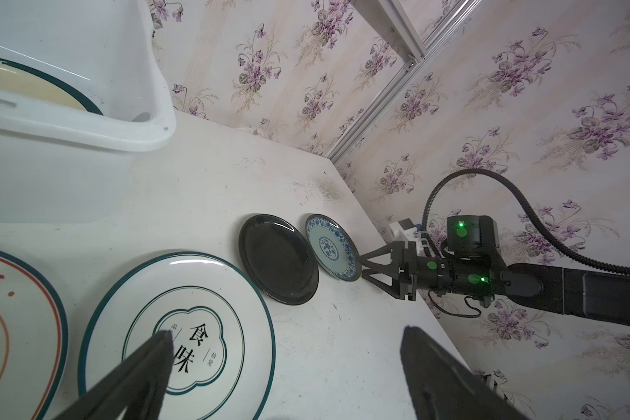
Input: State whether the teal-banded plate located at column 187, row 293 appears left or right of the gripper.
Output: left
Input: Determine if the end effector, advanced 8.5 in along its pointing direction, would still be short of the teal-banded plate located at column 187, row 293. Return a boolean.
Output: false
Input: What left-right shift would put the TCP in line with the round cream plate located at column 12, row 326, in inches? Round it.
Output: 8 in to the left
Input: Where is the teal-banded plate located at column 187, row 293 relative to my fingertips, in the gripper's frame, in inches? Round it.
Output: 4 in to the left; 4 in down; 5 in forward
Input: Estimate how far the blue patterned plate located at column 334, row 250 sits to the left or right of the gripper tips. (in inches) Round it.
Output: 4 in to the right
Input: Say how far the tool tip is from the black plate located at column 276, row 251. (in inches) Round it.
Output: 12 in
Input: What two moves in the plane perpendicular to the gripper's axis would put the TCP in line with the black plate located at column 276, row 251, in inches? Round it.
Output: 1 in to the left; 6 in down
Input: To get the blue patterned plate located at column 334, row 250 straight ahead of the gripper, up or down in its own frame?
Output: down
